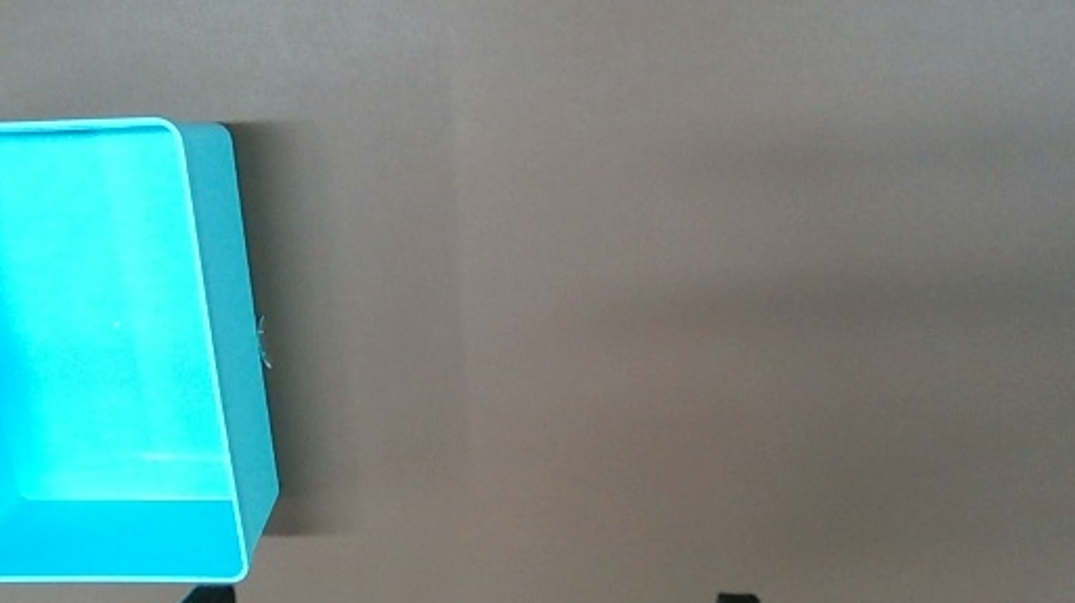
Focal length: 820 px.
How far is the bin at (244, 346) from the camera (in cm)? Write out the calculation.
Physical size ≈ 33.3 cm
Opposite edges: (55, 122), (70, 581)
Apparent size = √((70 - 55)² + (581 - 122)²) = 459 px
Depth = focal length × physical size / apparent size = 820 × 33.3 / 459 = 59.5 cm
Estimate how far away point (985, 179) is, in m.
0.570
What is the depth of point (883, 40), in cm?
54.5
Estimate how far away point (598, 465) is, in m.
0.649
